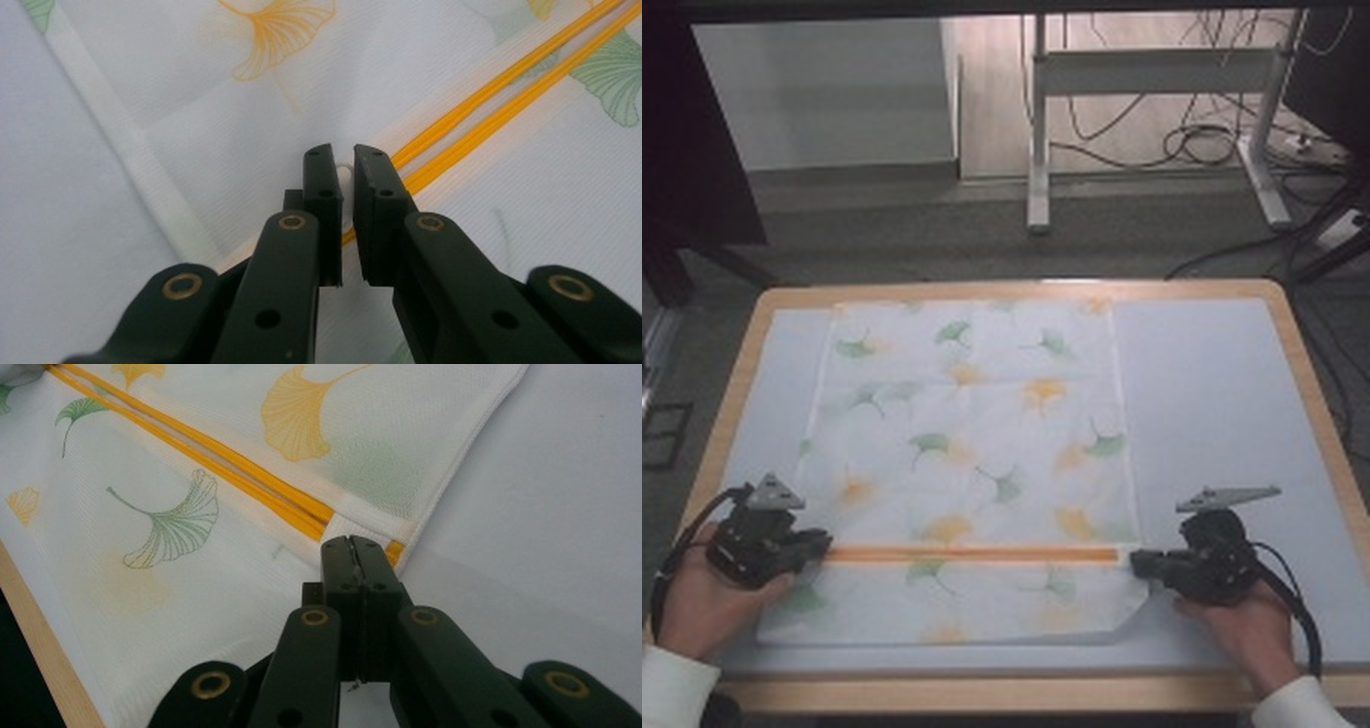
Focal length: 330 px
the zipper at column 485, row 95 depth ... 12.9 centimetres
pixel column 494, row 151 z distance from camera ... 12.2 centimetres
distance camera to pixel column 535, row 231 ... 11.5 centimetres
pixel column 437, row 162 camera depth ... 12.0 centimetres
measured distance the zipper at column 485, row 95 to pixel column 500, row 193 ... 4.0 centimetres
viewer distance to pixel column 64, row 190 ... 11.2 centimetres
